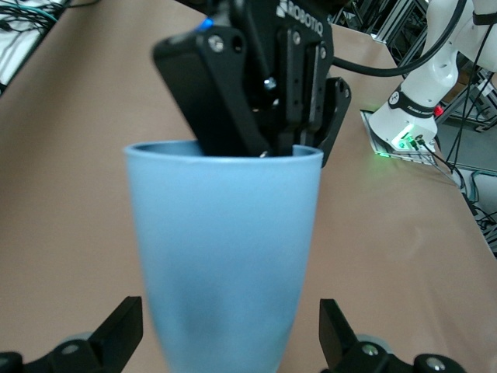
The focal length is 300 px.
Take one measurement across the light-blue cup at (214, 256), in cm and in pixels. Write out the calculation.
Physical size ~ 7.1 cm
Endpoints: (140, 256), (307, 256)
Apparent size = 307 - 140 = 167 px
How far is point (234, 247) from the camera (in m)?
0.112
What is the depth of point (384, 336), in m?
0.561
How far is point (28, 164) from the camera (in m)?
0.566
